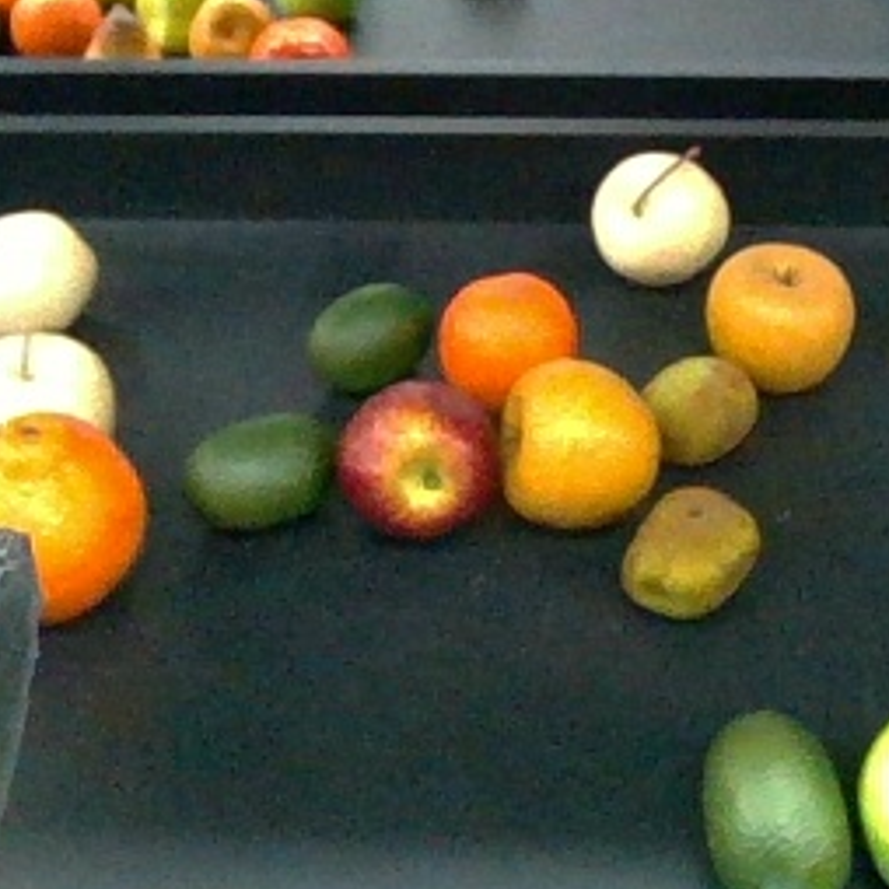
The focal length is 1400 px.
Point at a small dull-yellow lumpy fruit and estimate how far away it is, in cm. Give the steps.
Location: (687, 551)
Opposite edges: (652, 614), (729, 497)
Apparent span = sqrt((729 - 652)^2 + (614 - 497)^2) = 140 px
Physical span ≈ 6.8 cm
Distance = focal length * physical span / apparent span = 1400 * 6.8 / 140 = 68.0 cm
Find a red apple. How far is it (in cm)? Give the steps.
Location: (414, 453)
Opposite edges: (418, 379), (418, 540)
Apparent span = 540 - 379 = 161 px
Physical span ≈ 8.2 cm
Distance = focal length * physical span / apparent span = 1400 * 8.2 / 161 = 71.3 cm
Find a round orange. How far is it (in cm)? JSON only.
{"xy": [505, 334], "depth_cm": 78.1}
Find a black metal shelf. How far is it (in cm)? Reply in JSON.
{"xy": [446, 820], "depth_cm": 57.5}
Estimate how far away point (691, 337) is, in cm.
88.2
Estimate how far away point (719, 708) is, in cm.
62.3
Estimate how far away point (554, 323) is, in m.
0.792
